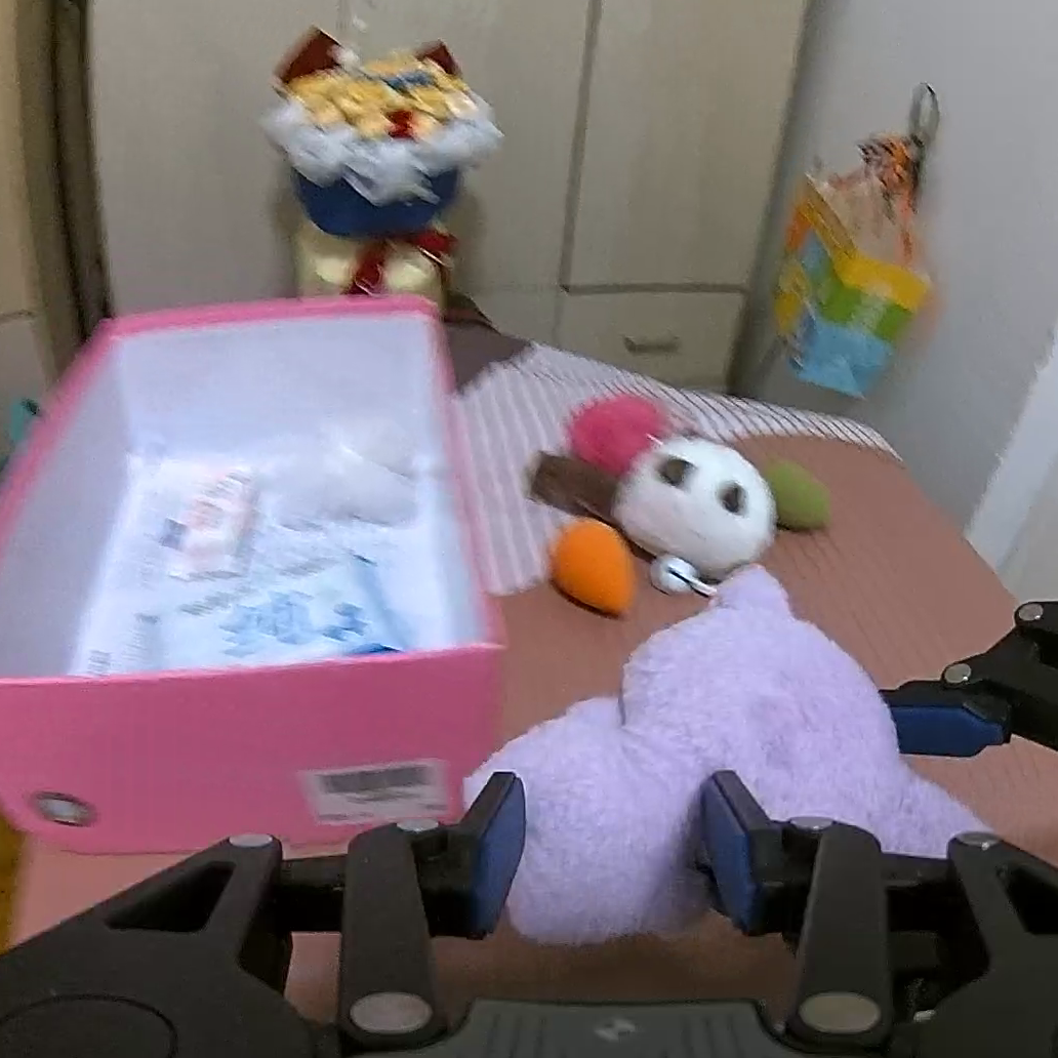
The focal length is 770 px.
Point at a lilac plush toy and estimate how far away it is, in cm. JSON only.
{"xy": [746, 690], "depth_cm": 17.1}
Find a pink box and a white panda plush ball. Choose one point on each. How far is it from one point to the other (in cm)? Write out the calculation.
Pink box: pixel (166, 760), depth ≈ 22.4 cm
White panda plush ball: pixel (690, 500), depth ≈ 40.4 cm
Gap across the image ≈ 22.1 cm
Depth gap = 40.4 - 22.4 = 18.0 cm
Distance = sqrt(gap across the image^2 + depth gap^2) = sqrt(22.1^2 + 18.0^2) = 28.5 cm
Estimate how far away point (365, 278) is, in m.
0.822
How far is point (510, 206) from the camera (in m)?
1.024
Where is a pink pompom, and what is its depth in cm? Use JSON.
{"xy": [610, 432], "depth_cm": 44.3}
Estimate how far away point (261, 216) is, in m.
0.891
